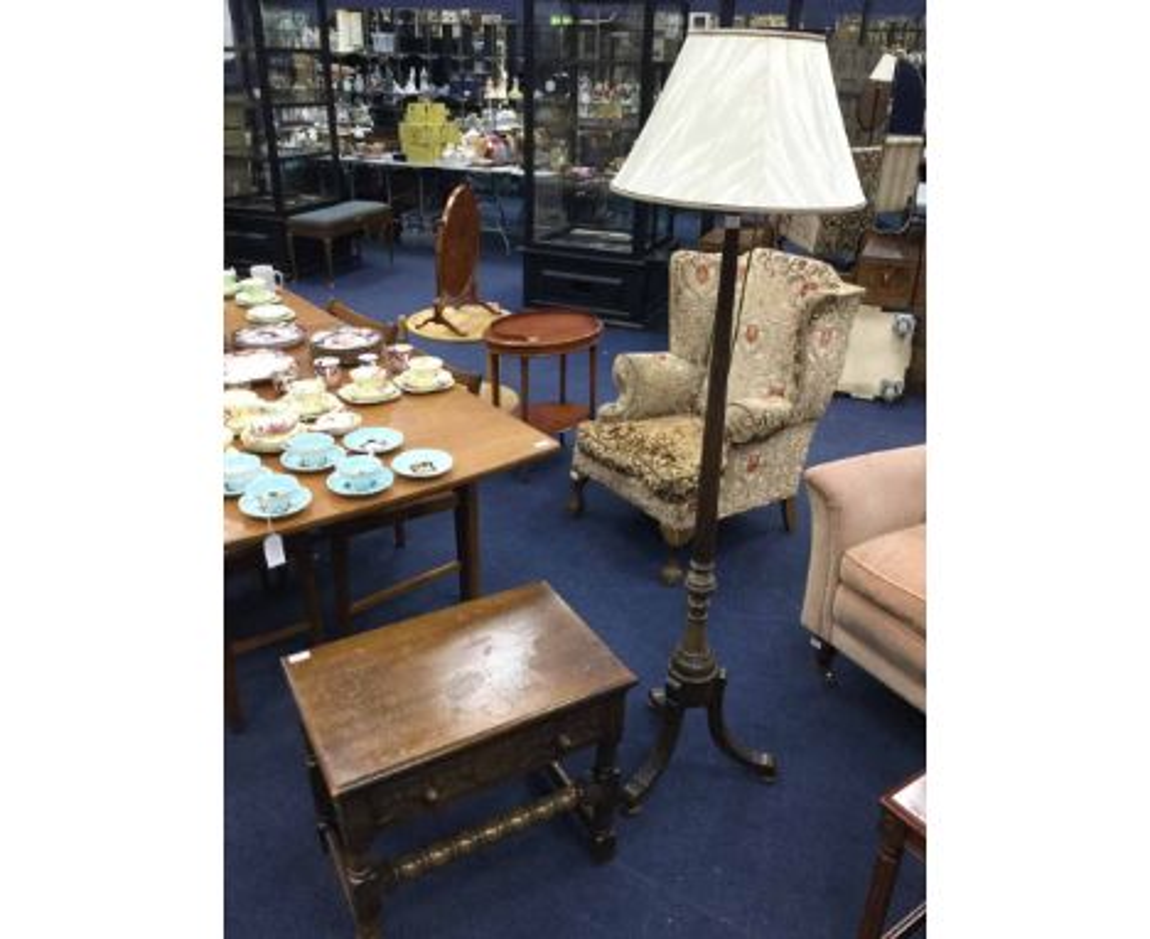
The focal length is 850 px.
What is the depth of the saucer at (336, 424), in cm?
211.9
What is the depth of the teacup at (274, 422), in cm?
200.8
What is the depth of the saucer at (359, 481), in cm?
183.9
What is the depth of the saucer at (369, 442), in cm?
203.5
